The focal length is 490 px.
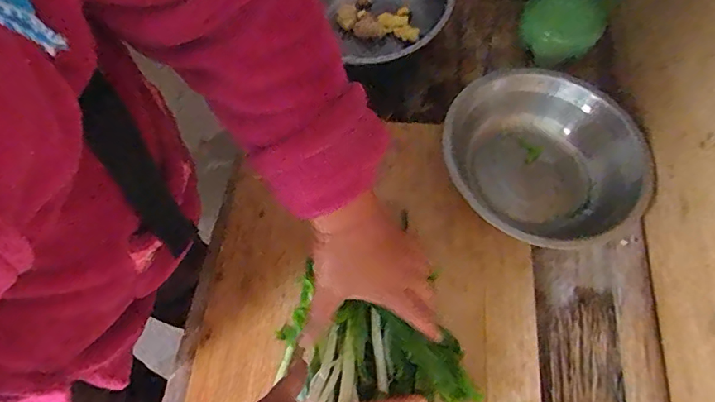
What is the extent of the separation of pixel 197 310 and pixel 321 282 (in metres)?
0.188

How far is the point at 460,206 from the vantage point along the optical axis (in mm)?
565

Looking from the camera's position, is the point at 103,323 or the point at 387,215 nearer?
the point at 103,323

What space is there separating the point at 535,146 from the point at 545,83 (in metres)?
0.076

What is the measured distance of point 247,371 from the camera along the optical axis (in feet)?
1.645

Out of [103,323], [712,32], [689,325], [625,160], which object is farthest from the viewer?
[625,160]

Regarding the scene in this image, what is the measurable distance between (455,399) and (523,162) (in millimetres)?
283

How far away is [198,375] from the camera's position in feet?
1.667

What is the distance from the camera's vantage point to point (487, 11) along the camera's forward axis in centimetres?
75.6

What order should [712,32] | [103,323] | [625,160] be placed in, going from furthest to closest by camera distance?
[625,160]
[712,32]
[103,323]

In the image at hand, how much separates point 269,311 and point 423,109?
350mm

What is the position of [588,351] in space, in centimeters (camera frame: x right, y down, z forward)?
(23.2, 15.1, 49.1)

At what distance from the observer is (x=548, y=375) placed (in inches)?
19.10

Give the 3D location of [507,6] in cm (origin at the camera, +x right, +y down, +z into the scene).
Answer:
(22.7, -29.4, 73.9)

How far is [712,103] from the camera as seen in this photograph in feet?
1.579

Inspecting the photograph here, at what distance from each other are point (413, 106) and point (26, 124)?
559 millimetres

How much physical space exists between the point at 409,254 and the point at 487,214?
0.294 ft

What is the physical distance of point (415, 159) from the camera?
1.935 feet

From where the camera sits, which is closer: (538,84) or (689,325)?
(689,325)

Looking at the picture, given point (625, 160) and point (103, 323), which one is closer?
point (103, 323)

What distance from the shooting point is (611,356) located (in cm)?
49.0

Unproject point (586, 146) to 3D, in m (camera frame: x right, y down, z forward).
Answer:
(0.272, -0.064, 0.581)

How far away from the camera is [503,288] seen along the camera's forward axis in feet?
1.714
